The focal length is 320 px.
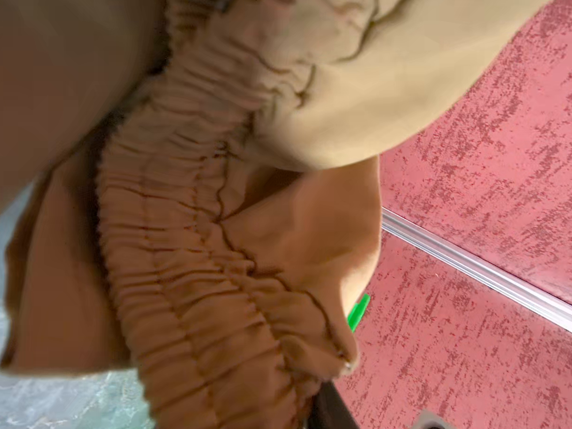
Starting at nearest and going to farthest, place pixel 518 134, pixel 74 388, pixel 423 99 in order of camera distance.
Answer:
pixel 423 99 → pixel 74 388 → pixel 518 134

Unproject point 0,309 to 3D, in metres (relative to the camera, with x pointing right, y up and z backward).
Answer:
(-0.095, -0.029, -0.098)

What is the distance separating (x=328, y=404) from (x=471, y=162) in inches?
20.36

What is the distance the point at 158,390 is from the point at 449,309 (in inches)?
29.86

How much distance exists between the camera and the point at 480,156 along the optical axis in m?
0.487

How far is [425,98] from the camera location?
9.4cm

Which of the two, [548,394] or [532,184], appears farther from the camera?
[548,394]

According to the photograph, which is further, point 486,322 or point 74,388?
point 486,322

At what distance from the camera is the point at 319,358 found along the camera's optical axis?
0.082m

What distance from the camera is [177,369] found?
72mm

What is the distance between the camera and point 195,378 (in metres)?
0.072

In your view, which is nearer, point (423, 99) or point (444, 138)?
point (423, 99)

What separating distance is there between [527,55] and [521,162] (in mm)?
156

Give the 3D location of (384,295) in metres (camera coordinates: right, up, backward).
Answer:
(0.213, -0.165, -0.739)

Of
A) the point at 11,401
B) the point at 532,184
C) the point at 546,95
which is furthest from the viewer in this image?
the point at 532,184

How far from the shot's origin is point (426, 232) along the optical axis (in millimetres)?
750

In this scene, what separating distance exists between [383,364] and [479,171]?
402 mm

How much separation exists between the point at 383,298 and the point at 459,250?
189mm

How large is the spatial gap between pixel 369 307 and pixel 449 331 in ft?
0.514

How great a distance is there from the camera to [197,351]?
7.5 centimetres

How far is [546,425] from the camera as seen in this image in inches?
24.82

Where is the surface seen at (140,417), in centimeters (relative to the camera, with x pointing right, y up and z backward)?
(-10.8, -13.9, -23.2)

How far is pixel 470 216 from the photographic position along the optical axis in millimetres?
615
